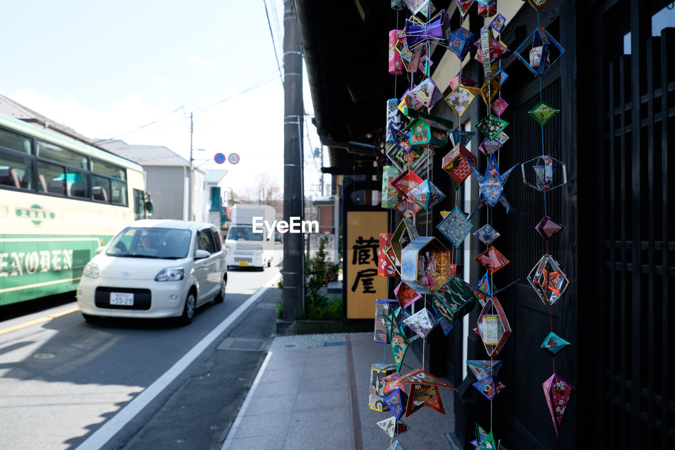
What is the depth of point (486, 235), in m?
1.53
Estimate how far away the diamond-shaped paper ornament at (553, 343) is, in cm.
137.2
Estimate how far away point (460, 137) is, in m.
1.51
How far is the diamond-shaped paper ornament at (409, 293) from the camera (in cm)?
152.1
